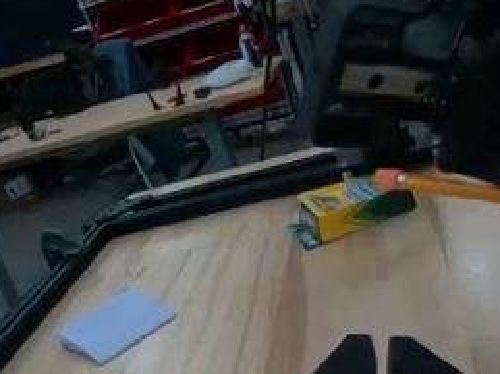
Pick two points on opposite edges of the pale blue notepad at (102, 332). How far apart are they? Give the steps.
Actual span ≈ 8.5 cm
Opposite edges: (75, 351), (154, 298)
Apparent span = √((154 - 75)² + (351 - 298)²) = 95 px
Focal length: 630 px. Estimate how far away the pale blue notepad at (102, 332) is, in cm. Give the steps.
Depth = focal length · actual span / apparent span = 630 · 8.5 / 95 = 56.4 cm
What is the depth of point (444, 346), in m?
0.400
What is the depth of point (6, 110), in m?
3.974
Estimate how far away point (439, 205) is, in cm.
60.9
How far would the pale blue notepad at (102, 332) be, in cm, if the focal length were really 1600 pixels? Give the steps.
Depth = focal length · actual span / apparent span = 1600 · 8.5 / 95 = 143.2 cm
